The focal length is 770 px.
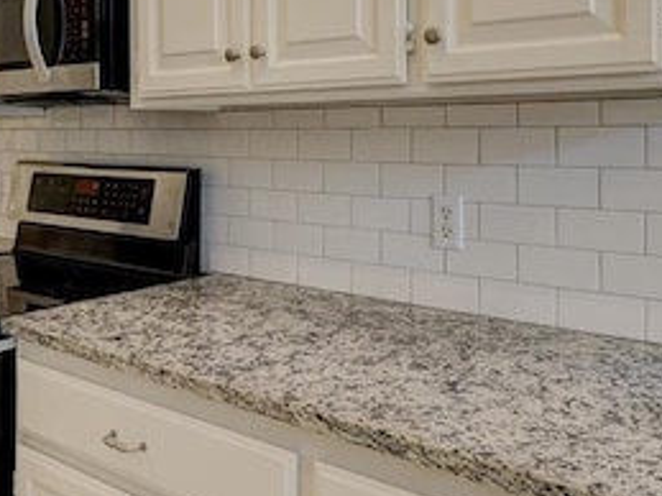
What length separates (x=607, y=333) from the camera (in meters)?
1.54

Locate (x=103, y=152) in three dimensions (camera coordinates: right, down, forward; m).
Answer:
(-0.71, -0.30, 2.35)

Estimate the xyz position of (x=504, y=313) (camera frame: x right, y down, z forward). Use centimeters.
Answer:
(35, 12, 165)

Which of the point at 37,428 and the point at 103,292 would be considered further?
the point at 103,292

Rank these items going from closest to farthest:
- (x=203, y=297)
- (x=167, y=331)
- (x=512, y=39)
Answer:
(x=512, y=39) → (x=167, y=331) → (x=203, y=297)

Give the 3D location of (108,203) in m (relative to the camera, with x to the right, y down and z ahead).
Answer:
(-0.64, -0.13, 2.18)

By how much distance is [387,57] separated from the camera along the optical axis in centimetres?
139

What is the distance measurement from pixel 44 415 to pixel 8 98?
1.03 meters

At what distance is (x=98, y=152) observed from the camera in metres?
2.37

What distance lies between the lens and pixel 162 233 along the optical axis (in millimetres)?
2060

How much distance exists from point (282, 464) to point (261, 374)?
143mm

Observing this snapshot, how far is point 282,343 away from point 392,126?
59cm

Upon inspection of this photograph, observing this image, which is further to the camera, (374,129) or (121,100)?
(121,100)

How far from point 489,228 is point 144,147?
1.09 m

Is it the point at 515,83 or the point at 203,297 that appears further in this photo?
the point at 203,297

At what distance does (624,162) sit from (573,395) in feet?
1.63

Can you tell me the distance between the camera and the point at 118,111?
230cm

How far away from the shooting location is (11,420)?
1.62 meters

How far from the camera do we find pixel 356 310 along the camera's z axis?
5.66 feet

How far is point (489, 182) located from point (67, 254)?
1.28m

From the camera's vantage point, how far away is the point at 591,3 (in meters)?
1.17

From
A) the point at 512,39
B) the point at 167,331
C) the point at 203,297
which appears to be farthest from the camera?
the point at 203,297

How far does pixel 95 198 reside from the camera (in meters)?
2.21
